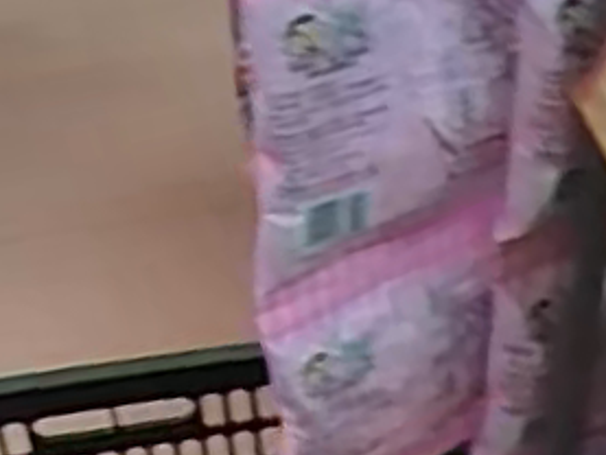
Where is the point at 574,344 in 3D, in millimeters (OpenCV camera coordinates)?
(113, 49, 531)

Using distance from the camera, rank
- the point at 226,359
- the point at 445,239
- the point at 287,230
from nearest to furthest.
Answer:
the point at 287,230
the point at 445,239
the point at 226,359

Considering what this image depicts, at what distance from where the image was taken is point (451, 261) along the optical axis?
1.707 ft

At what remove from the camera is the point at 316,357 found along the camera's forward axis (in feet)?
1.629

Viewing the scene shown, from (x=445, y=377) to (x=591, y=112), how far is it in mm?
179

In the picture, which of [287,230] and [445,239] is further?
[445,239]

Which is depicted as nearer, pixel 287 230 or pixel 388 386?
pixel 287 230

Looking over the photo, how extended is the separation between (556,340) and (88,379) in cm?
47.8

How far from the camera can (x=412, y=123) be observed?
17.79 inches

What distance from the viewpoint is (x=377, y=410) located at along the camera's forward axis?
0.521 metres

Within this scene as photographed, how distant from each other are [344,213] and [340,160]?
0.024 metres

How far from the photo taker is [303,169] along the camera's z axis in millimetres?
436

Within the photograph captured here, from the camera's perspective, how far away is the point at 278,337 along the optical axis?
0.488 m

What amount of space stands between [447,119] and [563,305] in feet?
0.366

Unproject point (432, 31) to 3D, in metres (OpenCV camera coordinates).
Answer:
(0.044, -0.067, 0.435)

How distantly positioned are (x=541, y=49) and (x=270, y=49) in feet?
0.310

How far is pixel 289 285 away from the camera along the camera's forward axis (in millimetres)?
475

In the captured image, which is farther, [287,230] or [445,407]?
[445,407]

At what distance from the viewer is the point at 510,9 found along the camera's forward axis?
1.467ft

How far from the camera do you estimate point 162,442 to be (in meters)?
0.981

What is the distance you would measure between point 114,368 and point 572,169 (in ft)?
1.728

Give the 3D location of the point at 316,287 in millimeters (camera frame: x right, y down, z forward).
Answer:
(5, 22, 482)

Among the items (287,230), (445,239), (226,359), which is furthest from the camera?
(226,359)
